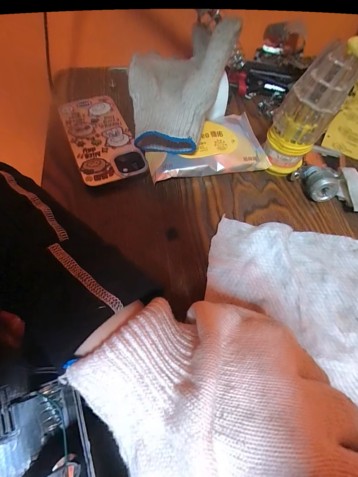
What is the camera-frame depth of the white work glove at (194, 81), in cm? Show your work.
Edges: (195, 24), (148, 151)
Actual size across the view ≈ 14.4 cm
Apparent size = √((195 − 148)² + (151 − 24)²) = 135 px
Focal length ≈ 230 px
Distance = focal length × actual size / apparent size = 230 × 14.4 / 135 = 24.5 cm
